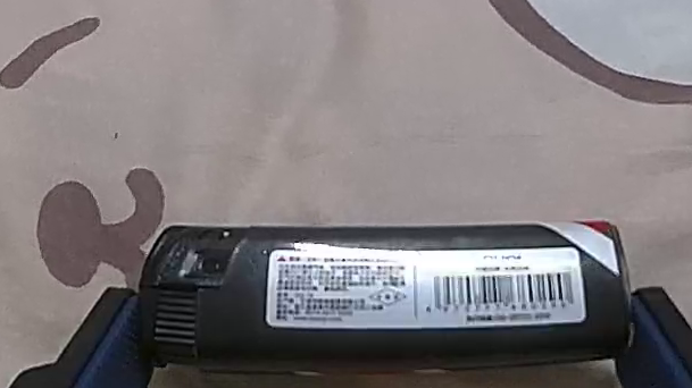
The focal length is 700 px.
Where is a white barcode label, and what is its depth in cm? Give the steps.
Position in the image: (313, 285)
Endpoints: (267, 285), (582, 289)
Size in pixels = √((582 − 267)² + (289 − 285)²) = 315 px
Actual size ≈ 4.9 cm
Depth = focal length × actual size / size in pixels = 700 × 4.9 / 315 = 10.9 cm
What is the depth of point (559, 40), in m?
0.18
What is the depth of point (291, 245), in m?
0.11
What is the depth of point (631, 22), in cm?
18.9
